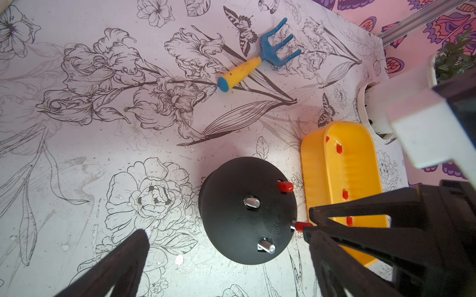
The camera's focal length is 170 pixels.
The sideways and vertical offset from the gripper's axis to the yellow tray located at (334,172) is 25 cm right and 14 cm down.
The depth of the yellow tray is 39 cm.
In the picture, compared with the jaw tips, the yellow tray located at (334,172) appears higher.
